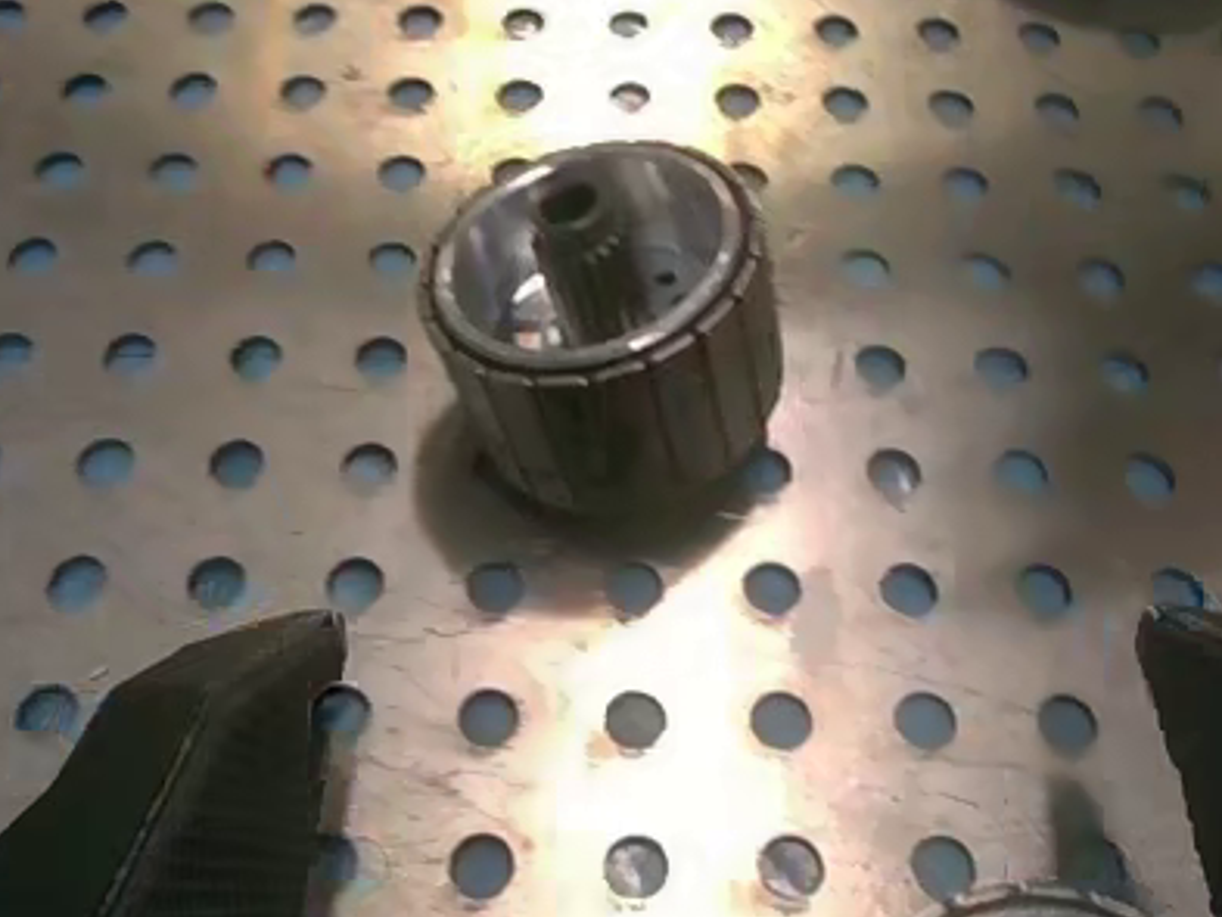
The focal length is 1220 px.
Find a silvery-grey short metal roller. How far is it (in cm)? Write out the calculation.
Location: (595, 296)
Opposite edges: (540, 159), (693, 489)
Apparent size = √((693 - 540)² + (489 - 159)²) = 364 px
Actual size ≈ 3.7 cm
Distance from the camera = focal length × actual size / apparent size = 1220 × 3.7 / 364 = 12.4 cm
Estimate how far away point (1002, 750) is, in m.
0.118
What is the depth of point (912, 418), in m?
0.137
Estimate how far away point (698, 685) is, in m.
0.123
